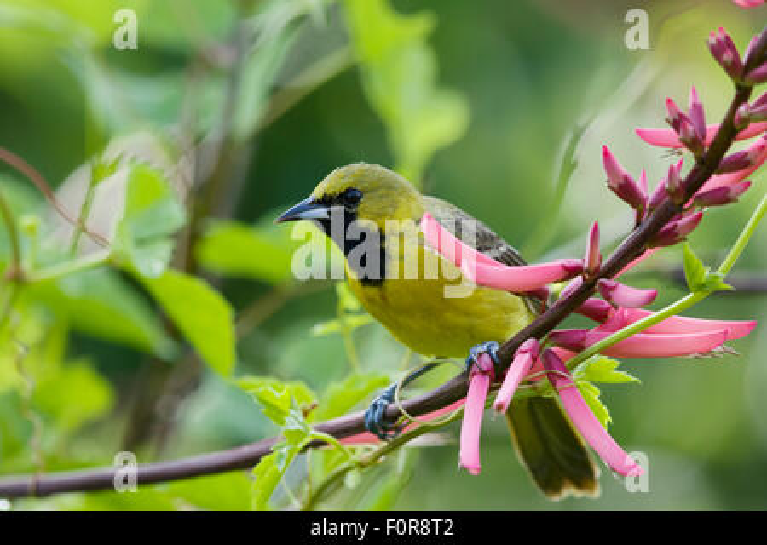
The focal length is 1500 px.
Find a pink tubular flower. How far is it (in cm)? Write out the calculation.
Location: (641, 343)
Endpoints: (549, 339), (723, 343)
Span in the image = √((723 - 549)² + (343 - 339)²) = 174 px
True span ≈ 4.4 cm
Distance from the camera = focal length × true span / span in the image = 1500 × 4.4 / 174 = 37.9 cm
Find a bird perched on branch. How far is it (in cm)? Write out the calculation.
Location: (437, 310)
Endpoints: (334, 171), (590, 491)
Span in the image = √((590 - 334)² + (491 - 171)²) = 410 px
True span ≈ 14.7 cm
Distance from the camera = focal length × true span / span in the image = 1500 × 14.7 / 410 = 53.8 cm
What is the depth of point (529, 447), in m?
0.566
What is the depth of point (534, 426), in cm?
56.8
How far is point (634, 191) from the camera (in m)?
0.369
